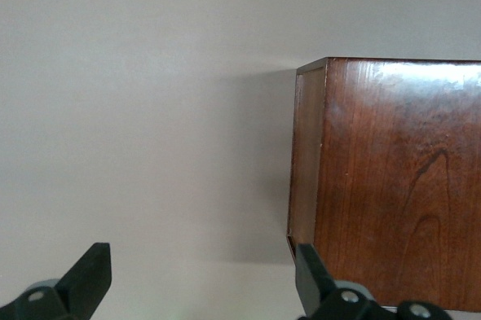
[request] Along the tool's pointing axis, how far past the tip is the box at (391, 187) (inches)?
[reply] About 10.0 in, forward only.
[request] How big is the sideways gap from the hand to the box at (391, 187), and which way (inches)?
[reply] It comes to 9.3 in to the right.
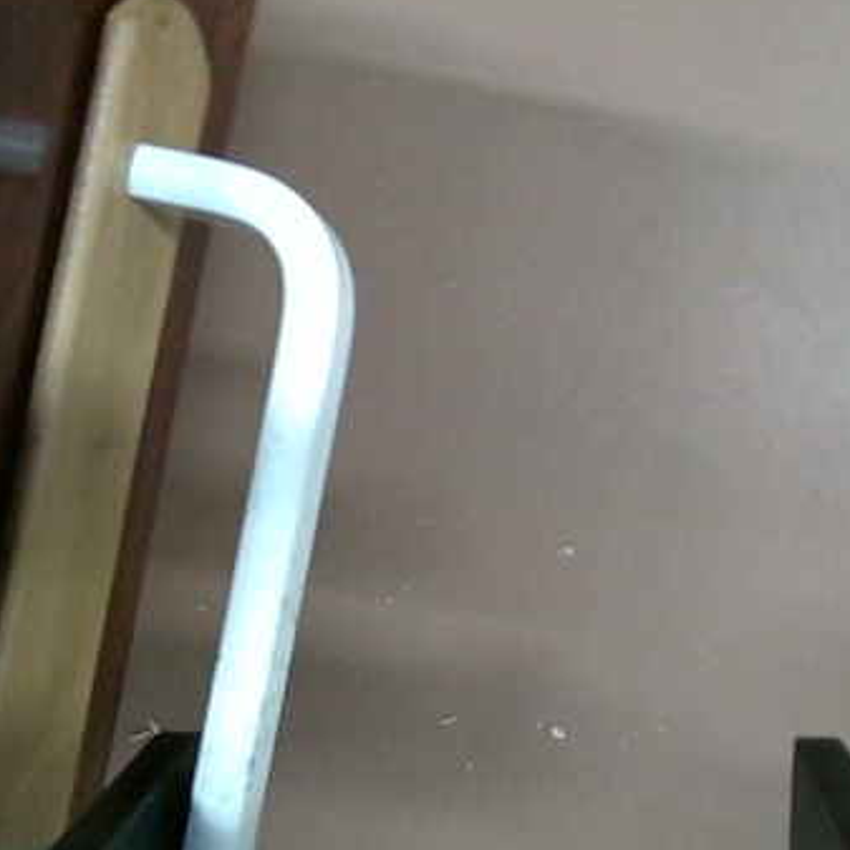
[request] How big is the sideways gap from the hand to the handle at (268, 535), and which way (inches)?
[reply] It comes to 1.1 in to the left.
